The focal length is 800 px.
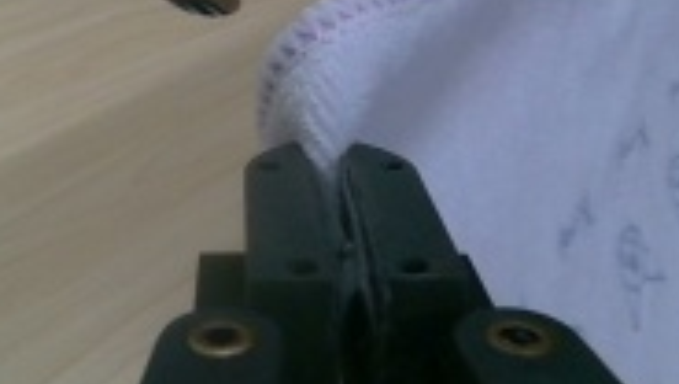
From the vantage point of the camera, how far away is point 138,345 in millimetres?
275

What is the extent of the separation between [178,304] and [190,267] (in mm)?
19

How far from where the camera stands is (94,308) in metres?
0.280

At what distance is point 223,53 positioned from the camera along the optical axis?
417 millimetres

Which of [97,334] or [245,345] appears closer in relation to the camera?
[245,345]

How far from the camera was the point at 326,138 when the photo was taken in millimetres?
118

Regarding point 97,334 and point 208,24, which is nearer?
point 97,334

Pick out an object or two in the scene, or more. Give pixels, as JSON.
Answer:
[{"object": "cloth", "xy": [662, 127]}]

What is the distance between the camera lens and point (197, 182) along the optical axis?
1.123ft

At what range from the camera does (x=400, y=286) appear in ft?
0.259

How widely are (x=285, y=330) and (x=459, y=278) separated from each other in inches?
0.69

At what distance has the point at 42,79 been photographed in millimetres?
354

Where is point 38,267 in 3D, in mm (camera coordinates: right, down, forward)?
(-110, 28, 282)

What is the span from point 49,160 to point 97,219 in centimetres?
3.7

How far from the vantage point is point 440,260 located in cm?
8.3

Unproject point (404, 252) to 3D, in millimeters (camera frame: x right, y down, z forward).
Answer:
(6, 6, 84)

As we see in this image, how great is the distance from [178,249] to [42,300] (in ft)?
0.193

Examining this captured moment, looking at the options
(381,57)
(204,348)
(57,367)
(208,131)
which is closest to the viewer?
(204,348)
